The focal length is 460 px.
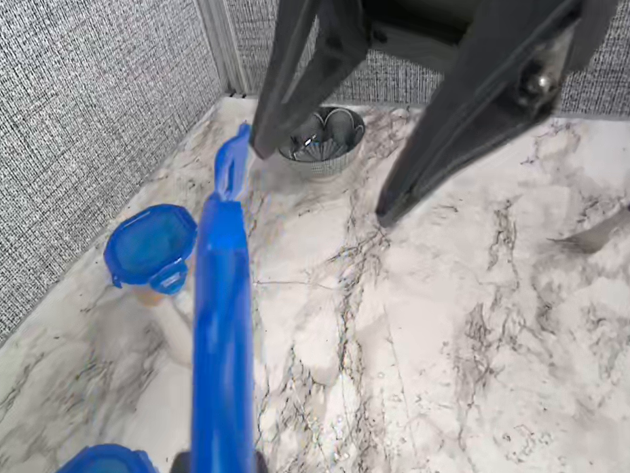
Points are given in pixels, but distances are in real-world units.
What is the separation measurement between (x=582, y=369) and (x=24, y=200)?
1.977ft

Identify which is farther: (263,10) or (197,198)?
(263,10)

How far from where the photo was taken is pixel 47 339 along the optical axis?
481mm

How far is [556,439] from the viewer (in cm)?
39.3

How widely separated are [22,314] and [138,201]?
0.214 meters

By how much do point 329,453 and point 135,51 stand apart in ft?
1.886

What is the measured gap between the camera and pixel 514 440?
0.393 m

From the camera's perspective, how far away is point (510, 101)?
173 millimetres

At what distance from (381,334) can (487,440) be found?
0.111m

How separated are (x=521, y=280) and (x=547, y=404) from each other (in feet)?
0.374

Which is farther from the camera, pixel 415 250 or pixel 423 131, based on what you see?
pixel 415 250

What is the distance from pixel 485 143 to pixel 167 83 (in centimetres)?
65.6

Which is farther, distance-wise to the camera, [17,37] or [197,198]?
[197,198]

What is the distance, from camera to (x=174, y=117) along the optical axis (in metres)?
0.746

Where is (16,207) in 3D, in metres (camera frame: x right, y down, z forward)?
(-0.382, -0.033, 0.513)

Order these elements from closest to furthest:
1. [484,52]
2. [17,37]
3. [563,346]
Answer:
[484,52], [563,346], [17,37]

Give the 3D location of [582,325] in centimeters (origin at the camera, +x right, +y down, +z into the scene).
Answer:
(21.4, 6.8, 45.3)

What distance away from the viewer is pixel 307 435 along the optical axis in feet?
1.311

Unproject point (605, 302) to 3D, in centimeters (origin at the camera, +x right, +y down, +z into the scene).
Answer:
(23.8, 5.1, 46.6)

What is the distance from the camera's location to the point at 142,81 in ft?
2.202

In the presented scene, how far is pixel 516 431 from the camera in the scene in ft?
1.303

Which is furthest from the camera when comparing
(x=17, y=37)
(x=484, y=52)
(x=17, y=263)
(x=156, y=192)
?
(x=156, y=192)

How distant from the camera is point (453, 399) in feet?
1.362
